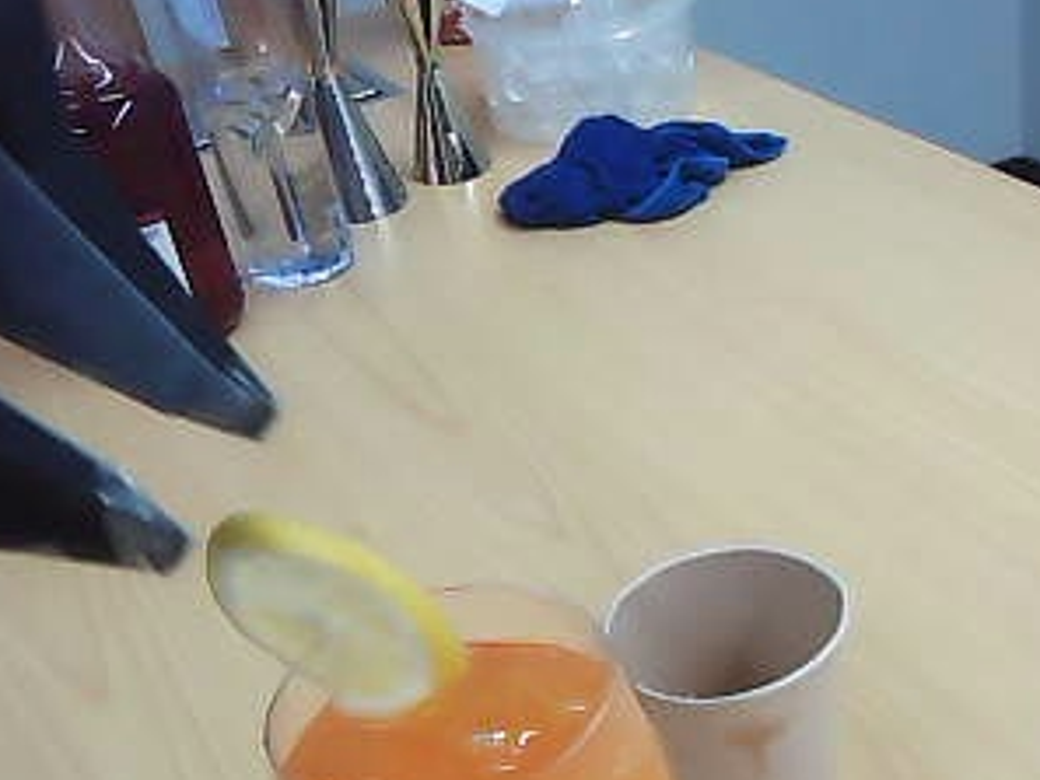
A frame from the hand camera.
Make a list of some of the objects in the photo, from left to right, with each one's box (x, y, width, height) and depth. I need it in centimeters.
- lemon slice: [207, 511, 262, 206], 29.3 cm
- blue cloth: [497, 115, 291, 112], 96.3 cm

